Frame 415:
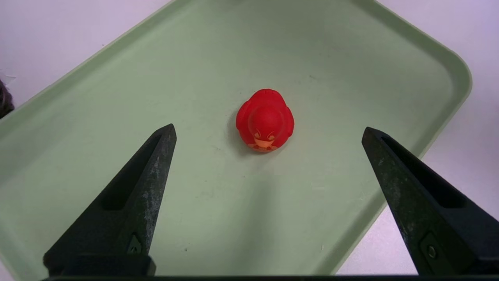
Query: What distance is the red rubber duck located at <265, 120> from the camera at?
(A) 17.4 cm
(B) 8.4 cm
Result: A
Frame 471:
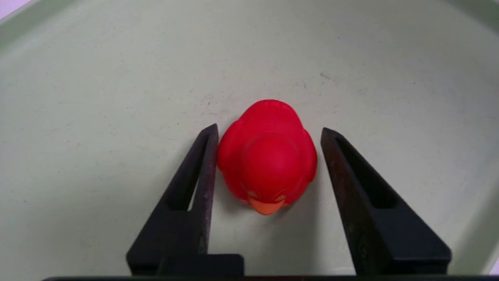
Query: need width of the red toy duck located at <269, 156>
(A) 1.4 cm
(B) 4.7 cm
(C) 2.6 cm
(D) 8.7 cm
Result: B
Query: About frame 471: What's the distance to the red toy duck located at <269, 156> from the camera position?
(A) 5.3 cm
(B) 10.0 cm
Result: B
